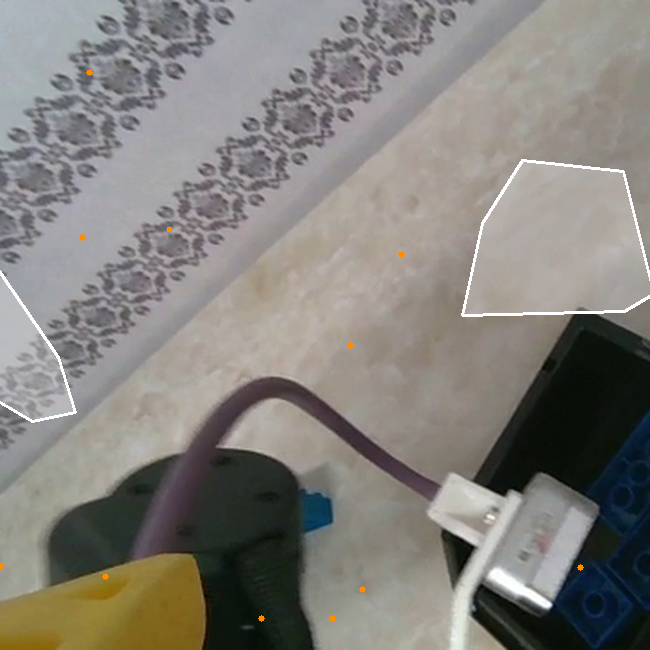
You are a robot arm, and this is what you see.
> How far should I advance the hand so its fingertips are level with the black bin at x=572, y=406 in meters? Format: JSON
{"result_m": 0.26}
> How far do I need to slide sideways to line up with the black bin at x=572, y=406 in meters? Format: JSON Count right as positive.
{"right_m": 0.08}
